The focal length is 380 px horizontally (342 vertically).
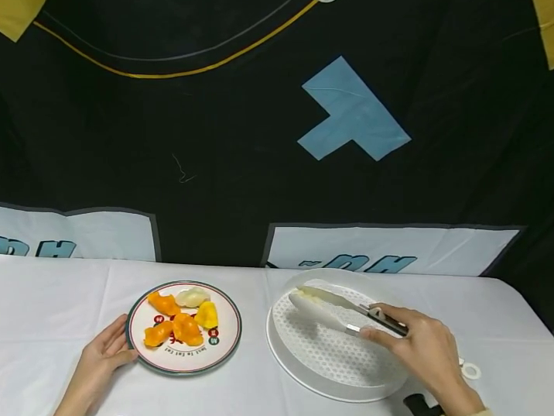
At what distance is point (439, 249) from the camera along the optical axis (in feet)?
2.370

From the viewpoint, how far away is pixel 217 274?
0.683 meters

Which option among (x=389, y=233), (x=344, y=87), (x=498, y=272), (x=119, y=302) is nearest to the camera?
(x=344, y=87)

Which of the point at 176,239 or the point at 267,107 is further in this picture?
the point at 176,239

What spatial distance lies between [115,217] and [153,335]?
0.715 ft

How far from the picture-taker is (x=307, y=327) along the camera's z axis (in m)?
0.619

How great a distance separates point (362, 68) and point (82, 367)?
1.729 ft

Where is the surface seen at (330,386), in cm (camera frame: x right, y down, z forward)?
(7.4, 28.3, 54.7)

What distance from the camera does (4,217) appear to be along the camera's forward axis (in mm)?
557

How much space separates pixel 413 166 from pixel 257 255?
29.6 centimetres

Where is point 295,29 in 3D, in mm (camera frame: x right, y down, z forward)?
(18, -207, 406)

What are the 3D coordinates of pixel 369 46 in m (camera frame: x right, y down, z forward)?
(0.097, -0.193, 0.432)

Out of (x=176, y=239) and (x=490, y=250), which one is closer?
(x=176, y=239)

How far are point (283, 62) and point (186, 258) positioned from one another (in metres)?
0.418

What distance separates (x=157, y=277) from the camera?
64.9cm

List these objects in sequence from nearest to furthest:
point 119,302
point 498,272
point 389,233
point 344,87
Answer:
point 344,87, point 119,302, point 389,233, point 498,272

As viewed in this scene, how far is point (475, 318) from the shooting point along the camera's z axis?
0.701 metres

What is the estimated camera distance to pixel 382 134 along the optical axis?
518 millimetres

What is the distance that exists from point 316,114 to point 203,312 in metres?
0.369

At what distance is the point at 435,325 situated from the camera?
0.479 metres

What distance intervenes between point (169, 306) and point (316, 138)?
36.1 cm

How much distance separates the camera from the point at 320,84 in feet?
1.487

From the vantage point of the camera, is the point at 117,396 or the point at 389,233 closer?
the point at 117,396
